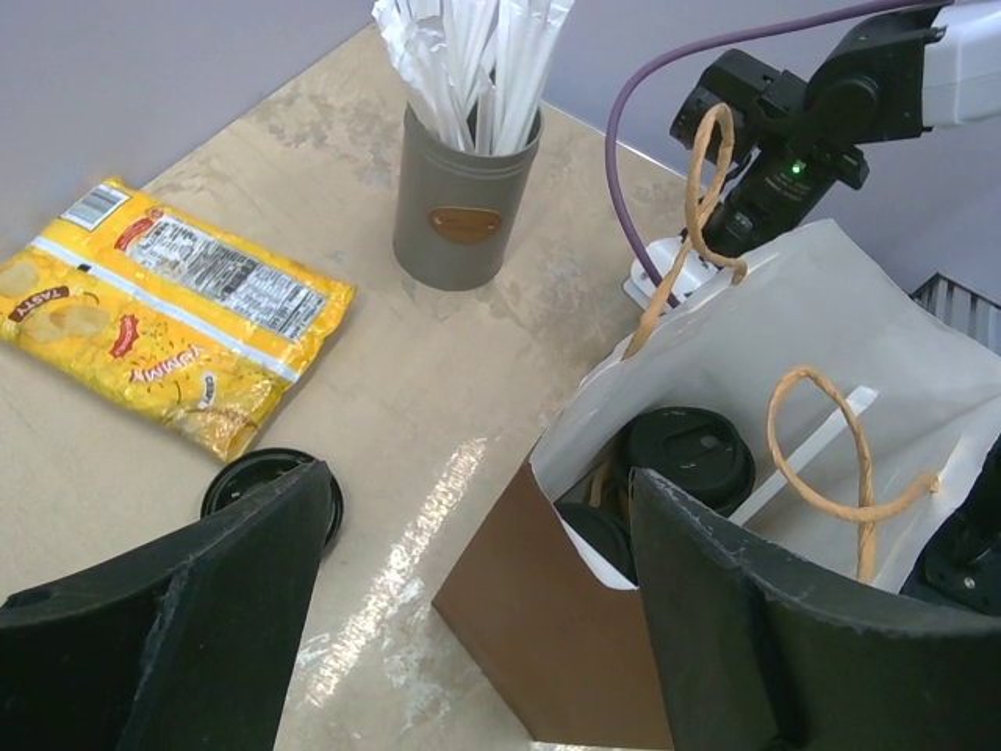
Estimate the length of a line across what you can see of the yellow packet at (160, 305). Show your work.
Real size ~ 22.2 cm
Edge pixels: (36, 239), (297, 378)
Apparent size = sqrt((297 - 36)**2 + (378 - 239)**2) = 296 px
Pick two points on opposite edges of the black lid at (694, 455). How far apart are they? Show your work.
Real size ~ 8.5 cm
Edge pixels: (623, 433), (754, 474)
Apparent size = sqrt((754 - 623)**2 + (474 - 433)**2) = 137 px
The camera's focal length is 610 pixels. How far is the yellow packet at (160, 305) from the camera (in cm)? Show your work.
Depth = focal length * real size / apparent size = 610 * 22.2 / 296 = 45.8 cm
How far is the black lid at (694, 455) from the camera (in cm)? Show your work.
Depth = focal length * real size / apparent size = 610 * 8.5 / 137 = 37.8 cm
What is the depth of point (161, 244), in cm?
47.8
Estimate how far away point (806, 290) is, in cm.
30.7
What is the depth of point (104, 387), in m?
0.421
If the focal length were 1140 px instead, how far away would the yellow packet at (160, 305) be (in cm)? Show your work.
Depth = focal length * real size / apparent size = 1140 * 22.2 / 296 = 85.5 cm
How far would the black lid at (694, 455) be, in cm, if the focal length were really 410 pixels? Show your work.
Depth = focal length * real size / apparent size = 410 * 8.5 / 137 = 25.4 cm
